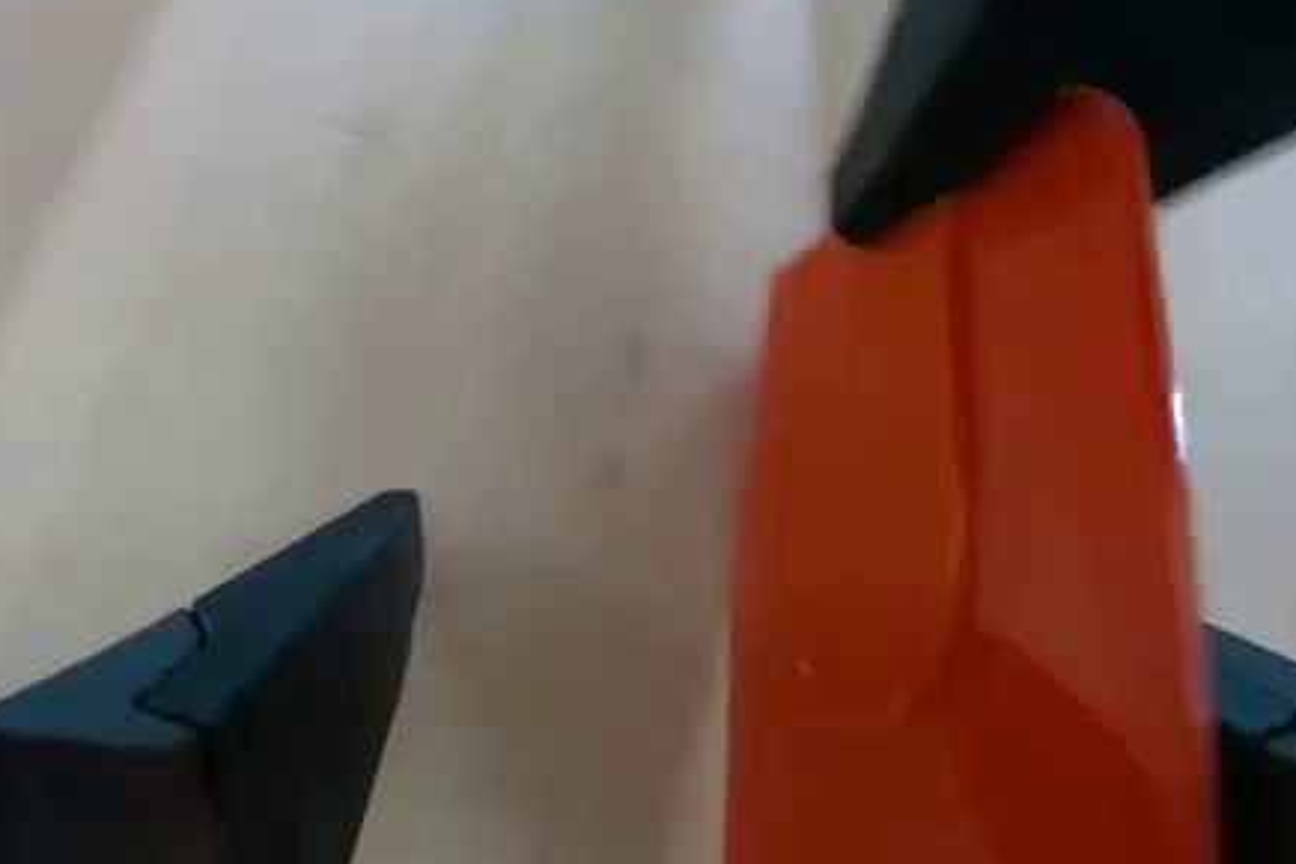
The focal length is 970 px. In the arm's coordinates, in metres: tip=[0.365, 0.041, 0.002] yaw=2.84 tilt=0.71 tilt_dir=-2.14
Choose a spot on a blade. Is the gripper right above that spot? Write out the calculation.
Blade: at (957, 564)
Spot straight below the gripper: (630, 547)
Gap right in the image: about 0.012 m
Gap up in the image: about -0.009 m
Image right, in the arm's axes = (cos(yaw), sin(yaw)) = (cos(2.84), sin(2.84)) = (-0.955, 0.297)
Image up, in the arm's axes = (-sin(yaw), cos(yaw)) = (-0.297, -0.955)
Move = gap right * image right + gap up * image up = 0.012 * (-0.955, 0.297) + (-0.009) * (-0.297, -0.955) = (-0.009, 0.012) m
Goal = tip + move = (0.365, 0.041) + (-0.009, 0.012) = (0.356, 0.053) m
Length of the move = sqrt((-0.009)^2 + 0.012^2) = 0.015 m
Lined up (within 0.02 m)? 0.015 < 0.02, so yes
